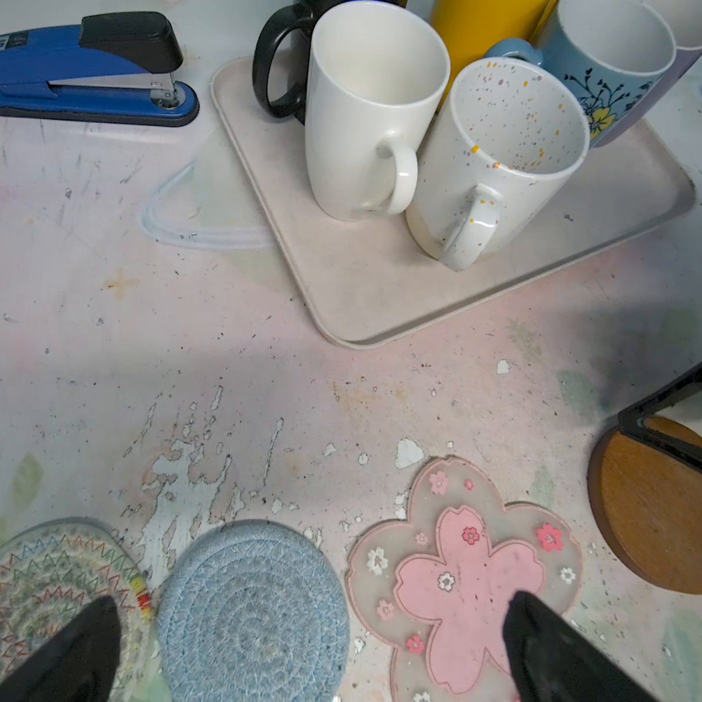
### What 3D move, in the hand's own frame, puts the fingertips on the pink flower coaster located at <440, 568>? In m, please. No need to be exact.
0.08 m to the right; 0.13 m down; 0.11 m forward.

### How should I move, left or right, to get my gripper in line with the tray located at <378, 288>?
Right.

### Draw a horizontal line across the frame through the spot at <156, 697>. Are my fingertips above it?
Yes.

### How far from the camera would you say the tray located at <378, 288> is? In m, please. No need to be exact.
0.30 m.

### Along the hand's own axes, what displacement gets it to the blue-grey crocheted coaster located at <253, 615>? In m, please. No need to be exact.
0.03 m to the left; 0.13 m down; 0.09 m forward.

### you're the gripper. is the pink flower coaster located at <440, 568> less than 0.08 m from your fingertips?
No.

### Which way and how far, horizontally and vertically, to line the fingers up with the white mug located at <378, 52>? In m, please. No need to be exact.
0.05 m to the right; 0.15 m up.

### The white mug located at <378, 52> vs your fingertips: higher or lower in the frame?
Higher.

